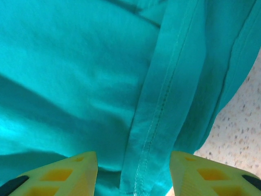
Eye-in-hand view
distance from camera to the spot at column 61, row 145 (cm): 11.1
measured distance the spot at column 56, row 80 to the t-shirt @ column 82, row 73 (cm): 1.7
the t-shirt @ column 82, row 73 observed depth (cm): 10.1
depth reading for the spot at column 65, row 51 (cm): 9.8
